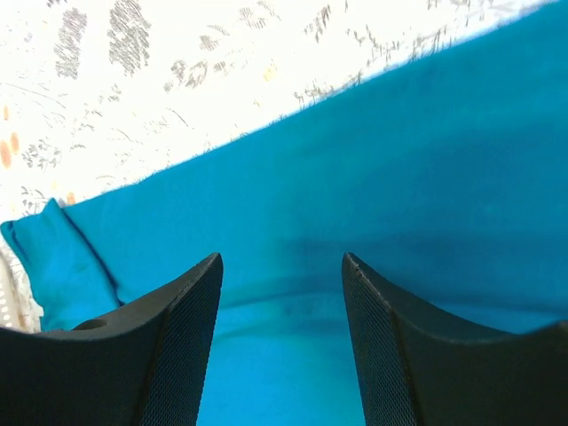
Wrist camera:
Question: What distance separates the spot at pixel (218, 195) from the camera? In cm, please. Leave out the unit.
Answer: 21.8

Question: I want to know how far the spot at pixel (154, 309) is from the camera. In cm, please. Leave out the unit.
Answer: 8.6

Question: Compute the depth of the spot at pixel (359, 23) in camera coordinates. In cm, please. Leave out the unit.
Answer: 15.7

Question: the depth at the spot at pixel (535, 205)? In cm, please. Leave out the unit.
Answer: 12.7

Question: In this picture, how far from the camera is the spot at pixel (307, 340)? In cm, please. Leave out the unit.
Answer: 19.8

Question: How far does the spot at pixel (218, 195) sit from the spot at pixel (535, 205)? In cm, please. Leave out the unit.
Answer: 16.2

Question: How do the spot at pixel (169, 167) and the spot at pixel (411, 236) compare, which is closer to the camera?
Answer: spot at pixel (411, 236)

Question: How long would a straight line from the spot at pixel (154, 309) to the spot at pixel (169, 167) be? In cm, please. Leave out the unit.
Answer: 18.1

